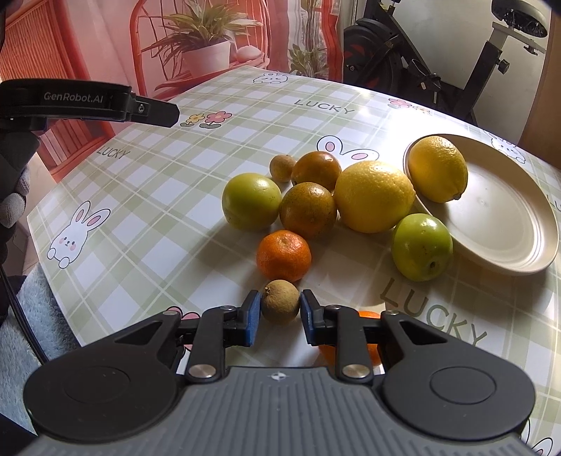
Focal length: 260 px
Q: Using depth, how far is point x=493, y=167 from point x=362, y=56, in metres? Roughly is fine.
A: About 1.06 m
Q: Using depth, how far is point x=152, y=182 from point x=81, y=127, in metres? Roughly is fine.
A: About 0.43 m
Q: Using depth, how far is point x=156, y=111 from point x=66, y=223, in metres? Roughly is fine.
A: About 0.22 m
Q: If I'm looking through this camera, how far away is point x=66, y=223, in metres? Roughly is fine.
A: About 0.25 m
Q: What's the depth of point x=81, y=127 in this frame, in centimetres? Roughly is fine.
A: About 46 cm
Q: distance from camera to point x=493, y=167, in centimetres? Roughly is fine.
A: About 23 cm
